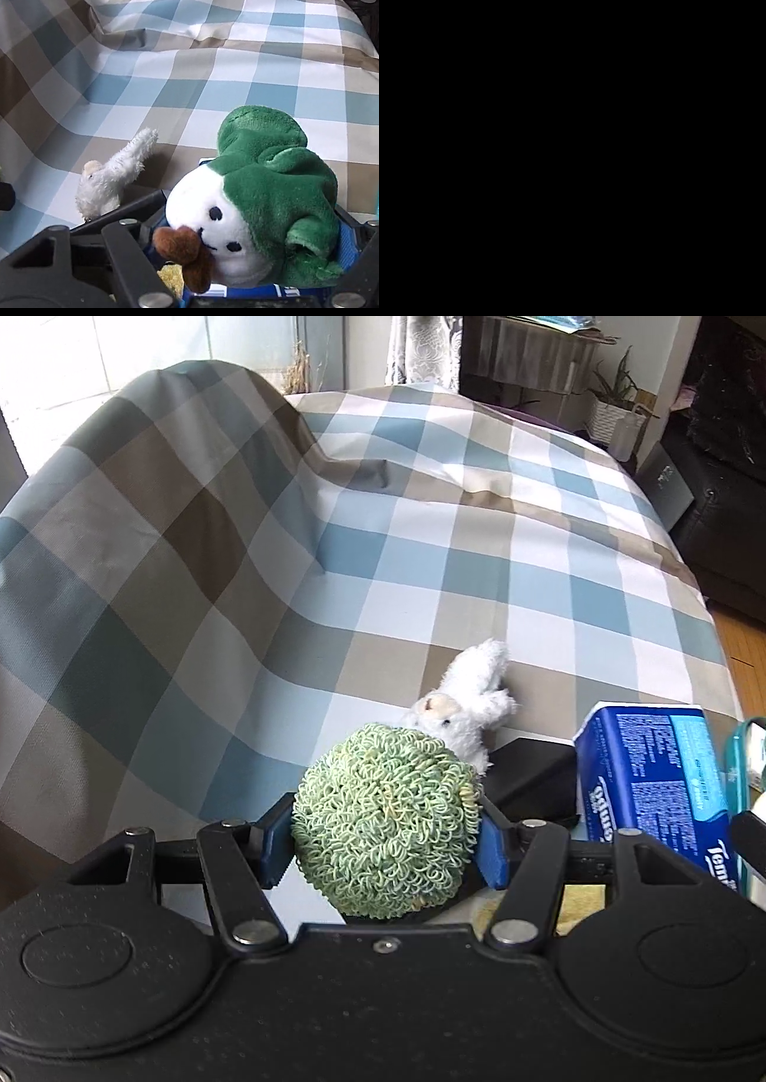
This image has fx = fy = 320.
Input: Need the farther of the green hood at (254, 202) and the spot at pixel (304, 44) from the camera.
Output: Farther: the spot at pixel (304, 44)
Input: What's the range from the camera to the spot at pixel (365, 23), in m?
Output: Approximately 0.964 metres.
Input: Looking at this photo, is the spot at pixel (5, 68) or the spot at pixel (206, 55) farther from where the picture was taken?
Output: The spot at pixel (206, 55) is the more distant one.
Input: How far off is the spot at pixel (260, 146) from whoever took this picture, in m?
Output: 0.125 metres from the camera.
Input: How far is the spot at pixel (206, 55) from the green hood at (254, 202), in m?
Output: My estimate is 0.389 metres.
